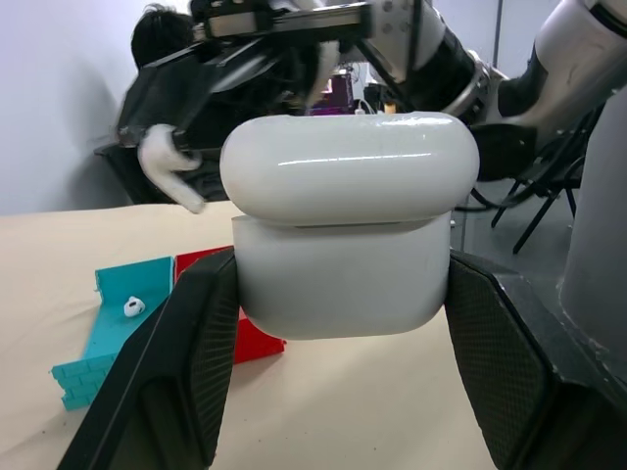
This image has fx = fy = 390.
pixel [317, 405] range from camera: 27.3 cm
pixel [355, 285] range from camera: 8.6 cm
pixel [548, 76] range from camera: 26.4 cm
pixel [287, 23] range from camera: 15.0 cm
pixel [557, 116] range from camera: 27.2 cm
